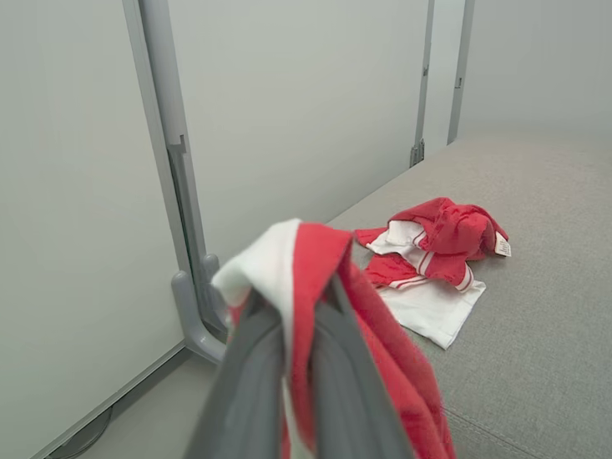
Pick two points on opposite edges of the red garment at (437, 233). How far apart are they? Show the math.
True span ~ 10.6 cm
Endpoints: (436, 279), (438, 198)
Apparent span = sqrt((438 - 436)**2 + (279 - 198)**2) = 81 px
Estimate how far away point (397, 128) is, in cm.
144.1
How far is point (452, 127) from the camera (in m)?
1.54
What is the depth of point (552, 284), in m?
0.52
